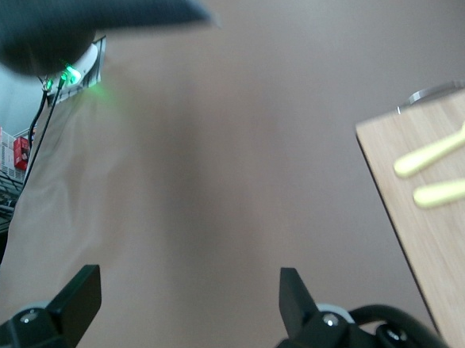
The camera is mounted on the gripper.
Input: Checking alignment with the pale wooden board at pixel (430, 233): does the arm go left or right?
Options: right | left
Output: right
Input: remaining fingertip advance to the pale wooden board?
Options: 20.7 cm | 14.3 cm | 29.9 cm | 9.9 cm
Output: 20.7 cm
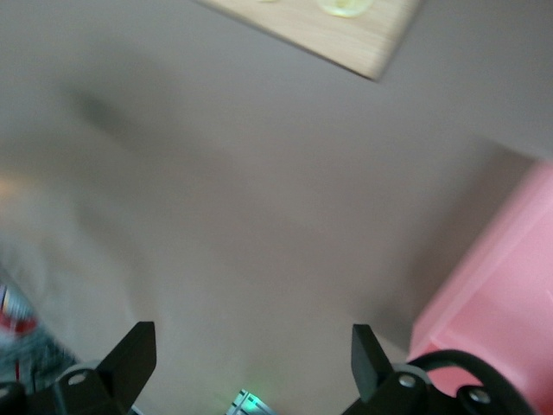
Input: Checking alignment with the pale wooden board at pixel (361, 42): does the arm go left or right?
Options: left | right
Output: right
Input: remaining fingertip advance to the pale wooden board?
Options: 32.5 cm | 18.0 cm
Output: 32.5 cm
